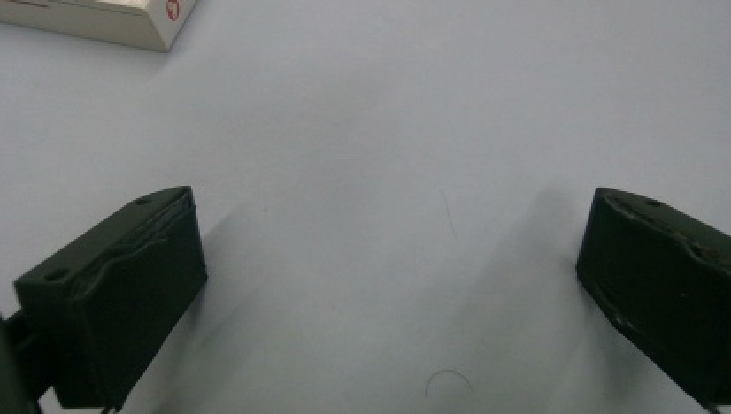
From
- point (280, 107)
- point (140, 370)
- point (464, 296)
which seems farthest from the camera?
point (280, 107)

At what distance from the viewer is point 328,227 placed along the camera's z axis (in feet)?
0.33

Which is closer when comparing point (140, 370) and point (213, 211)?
point (140, 370)

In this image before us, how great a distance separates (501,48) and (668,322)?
0.09 meters

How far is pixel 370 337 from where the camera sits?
9.1cm

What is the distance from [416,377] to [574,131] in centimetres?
8.4

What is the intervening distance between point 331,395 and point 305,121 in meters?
0.07

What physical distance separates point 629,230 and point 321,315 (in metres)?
0.07

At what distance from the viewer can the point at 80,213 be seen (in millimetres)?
101

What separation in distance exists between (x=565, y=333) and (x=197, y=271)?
0.09m

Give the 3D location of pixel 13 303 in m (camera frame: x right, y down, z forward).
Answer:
(-0.075, 0.021, 0.081)

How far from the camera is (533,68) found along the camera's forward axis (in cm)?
12.3

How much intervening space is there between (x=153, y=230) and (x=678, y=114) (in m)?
0.15

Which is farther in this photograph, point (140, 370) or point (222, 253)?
point (222, 253)

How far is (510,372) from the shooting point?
0.288 feet

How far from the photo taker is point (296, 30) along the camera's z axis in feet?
0.42

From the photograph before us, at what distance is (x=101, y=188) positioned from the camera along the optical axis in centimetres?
10.4

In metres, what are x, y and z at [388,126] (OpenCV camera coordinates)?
(0.007, -0.024, 0.113)

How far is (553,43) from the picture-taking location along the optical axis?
0.13 m

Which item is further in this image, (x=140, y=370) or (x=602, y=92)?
(x=602, y=92)

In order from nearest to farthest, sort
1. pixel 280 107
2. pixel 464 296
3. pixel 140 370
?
1. pixel 140 370
2. pixel 464 296
3. pixel 280 107

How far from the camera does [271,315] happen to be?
92 millimetres

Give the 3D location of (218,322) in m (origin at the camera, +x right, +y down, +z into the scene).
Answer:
(-0.035, 0.028, 0.091)
